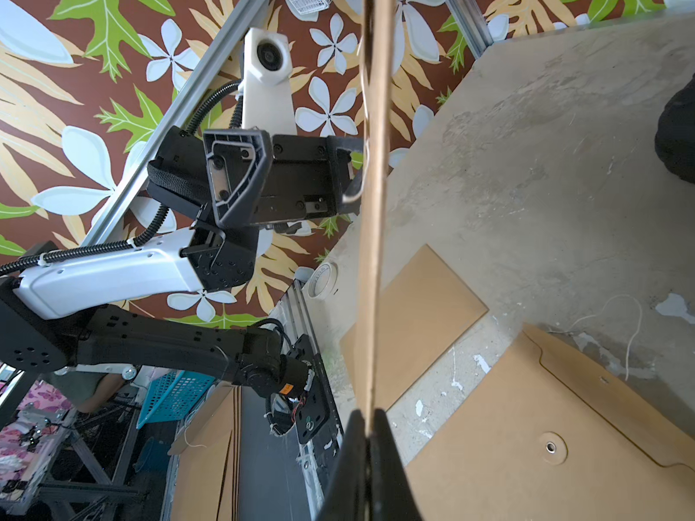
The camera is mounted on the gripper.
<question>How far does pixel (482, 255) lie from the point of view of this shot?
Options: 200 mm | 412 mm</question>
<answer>412 mm</answer>
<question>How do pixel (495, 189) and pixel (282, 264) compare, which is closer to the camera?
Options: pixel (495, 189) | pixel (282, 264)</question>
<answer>pixel (495, 189)</answer>
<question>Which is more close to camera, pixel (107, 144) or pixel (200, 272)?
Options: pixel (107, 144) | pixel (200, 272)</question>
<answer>pixel (200, 272)</answer>
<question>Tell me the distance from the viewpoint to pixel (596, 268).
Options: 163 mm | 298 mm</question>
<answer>298 mm</answer>
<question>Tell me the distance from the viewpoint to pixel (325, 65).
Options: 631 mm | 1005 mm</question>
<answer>631 mm</answer>
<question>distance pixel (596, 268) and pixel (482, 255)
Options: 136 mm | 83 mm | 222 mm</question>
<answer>136 mm</answer>
